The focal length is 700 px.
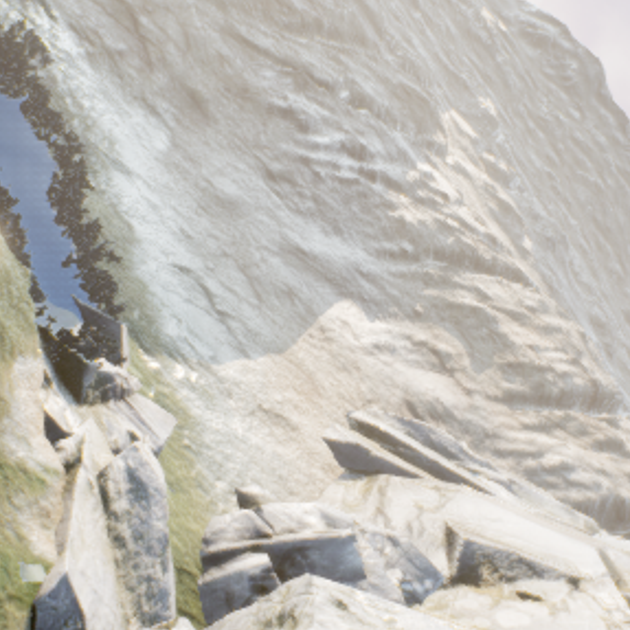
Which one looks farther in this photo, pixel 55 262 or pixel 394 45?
pixel 394 45

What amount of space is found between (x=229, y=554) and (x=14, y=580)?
536cm

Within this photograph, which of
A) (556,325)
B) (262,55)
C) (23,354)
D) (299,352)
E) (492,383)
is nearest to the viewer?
(23,354)

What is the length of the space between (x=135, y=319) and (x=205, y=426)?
2.93 meters

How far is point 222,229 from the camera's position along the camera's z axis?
24546mm

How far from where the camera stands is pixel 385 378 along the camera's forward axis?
2637cm

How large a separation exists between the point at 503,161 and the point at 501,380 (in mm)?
38500

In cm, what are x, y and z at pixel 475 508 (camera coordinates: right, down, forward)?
(443, 522, 1907)

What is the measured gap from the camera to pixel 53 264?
1458 cm

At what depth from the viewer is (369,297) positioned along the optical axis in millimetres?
30329

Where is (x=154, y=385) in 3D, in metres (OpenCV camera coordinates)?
(-3.29, 1.43, 15.10)

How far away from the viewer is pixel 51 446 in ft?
33.3

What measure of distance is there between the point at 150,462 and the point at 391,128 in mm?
34460

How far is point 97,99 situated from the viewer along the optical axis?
2221cm

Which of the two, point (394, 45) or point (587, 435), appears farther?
point (394, 45)

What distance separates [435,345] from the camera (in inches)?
1231

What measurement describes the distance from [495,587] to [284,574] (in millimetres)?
5179

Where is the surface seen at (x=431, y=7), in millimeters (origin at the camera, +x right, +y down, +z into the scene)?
(12464, -32513, 71949)

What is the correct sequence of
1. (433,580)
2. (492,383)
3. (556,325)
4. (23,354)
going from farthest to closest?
(556,325)
(492,383)
(433,580)
(23,354)

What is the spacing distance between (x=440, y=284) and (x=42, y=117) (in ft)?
71.3

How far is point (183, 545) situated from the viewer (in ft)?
40.3

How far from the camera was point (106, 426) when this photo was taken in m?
12.2
